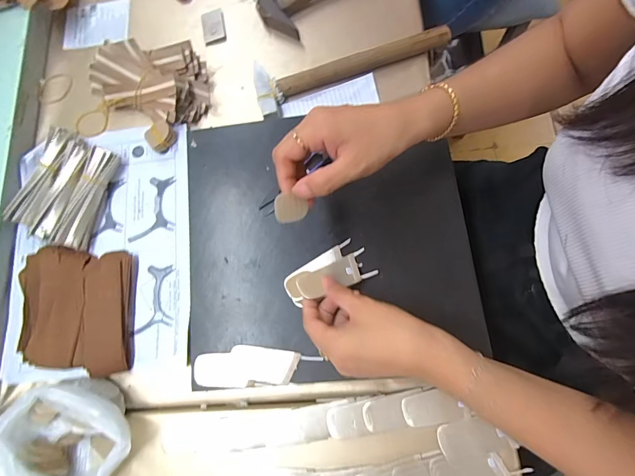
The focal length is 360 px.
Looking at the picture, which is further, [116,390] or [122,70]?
[122,70]

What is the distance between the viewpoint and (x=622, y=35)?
0.283 metres

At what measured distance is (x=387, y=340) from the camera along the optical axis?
28.9 cm

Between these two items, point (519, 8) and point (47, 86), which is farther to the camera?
point (519, 8)

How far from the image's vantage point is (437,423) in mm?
352

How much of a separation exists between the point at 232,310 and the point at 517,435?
0.278 metres

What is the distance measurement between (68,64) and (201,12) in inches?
7.91

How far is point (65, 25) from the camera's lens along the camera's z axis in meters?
0.516

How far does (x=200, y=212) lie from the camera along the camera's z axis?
416mm

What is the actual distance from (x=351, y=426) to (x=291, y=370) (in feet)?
0.267

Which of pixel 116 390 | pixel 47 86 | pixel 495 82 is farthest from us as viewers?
pixel 47 86

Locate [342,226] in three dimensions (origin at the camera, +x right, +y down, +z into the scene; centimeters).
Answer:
(2.8, -1.3, 39.5)

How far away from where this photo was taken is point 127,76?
0.453 m

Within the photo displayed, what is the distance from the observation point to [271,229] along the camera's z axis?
1.324 ft

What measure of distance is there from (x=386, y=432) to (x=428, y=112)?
301 mm

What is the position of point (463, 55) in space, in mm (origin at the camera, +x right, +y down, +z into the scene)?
(389, -487, 958)

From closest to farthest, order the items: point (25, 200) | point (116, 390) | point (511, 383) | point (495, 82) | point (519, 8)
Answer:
point (511, 383)
point (495, 82)
point (116, 390)
point (25, 200)
point (519, 8)

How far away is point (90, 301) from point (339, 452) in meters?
0.310

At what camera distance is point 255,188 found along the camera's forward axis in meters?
0.416

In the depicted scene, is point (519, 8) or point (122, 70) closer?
point (122, 70)

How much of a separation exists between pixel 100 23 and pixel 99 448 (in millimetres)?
557

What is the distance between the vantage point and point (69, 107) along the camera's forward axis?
49.6 centimetres

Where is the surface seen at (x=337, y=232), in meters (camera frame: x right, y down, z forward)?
(0.022, -0.006, 0.394)
